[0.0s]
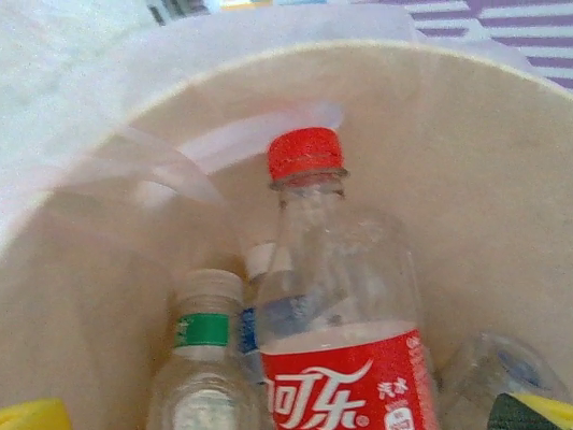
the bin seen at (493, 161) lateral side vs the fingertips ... Right
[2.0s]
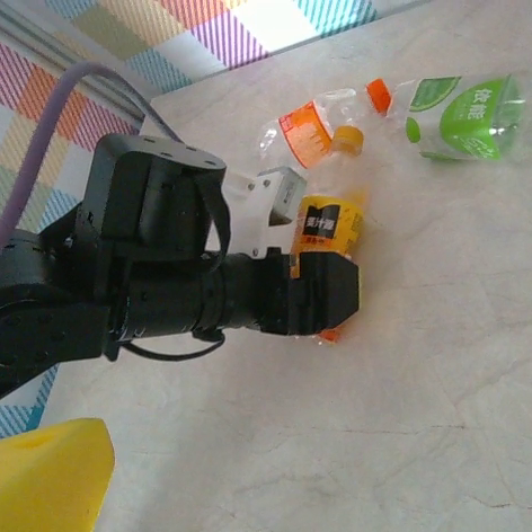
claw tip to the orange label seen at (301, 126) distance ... 0.397 meters
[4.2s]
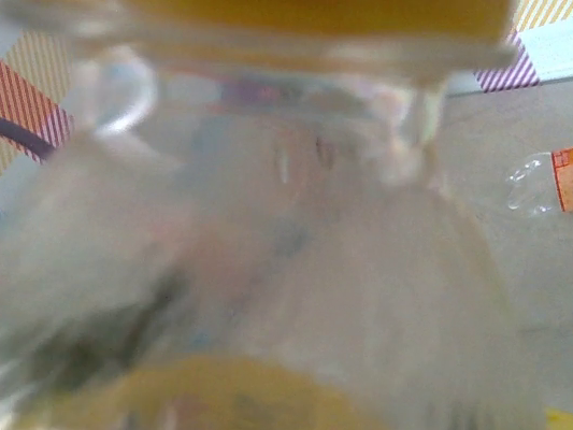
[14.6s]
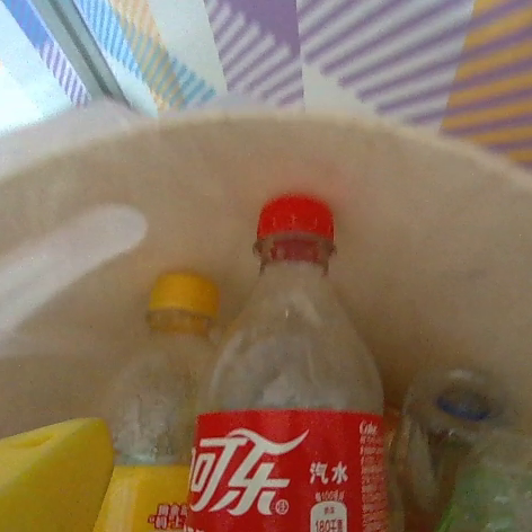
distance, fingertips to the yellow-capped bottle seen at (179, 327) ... 0.122 meters
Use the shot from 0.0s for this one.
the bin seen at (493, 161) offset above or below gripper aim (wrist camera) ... Up by 0.033 meters
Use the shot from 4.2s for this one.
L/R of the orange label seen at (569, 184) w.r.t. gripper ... Right
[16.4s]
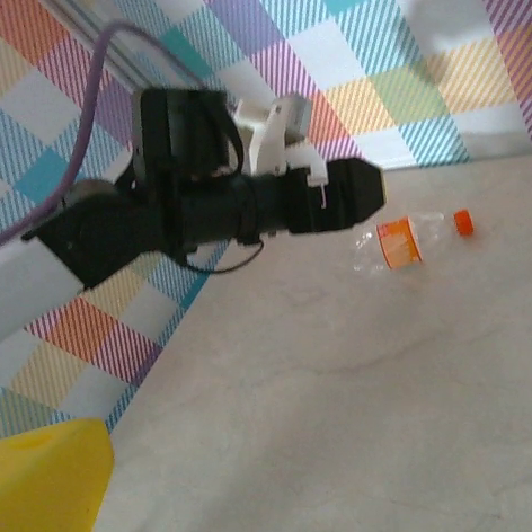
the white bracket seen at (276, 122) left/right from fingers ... Left by 0.046 meters
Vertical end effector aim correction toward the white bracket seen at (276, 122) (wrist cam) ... Up
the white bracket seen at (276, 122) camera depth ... 0.397 meters
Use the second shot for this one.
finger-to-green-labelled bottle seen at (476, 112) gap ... 0.306 meters
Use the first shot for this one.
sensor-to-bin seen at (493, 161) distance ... 0.170 meters
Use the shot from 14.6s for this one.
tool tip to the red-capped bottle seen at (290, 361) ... 0.051 meters
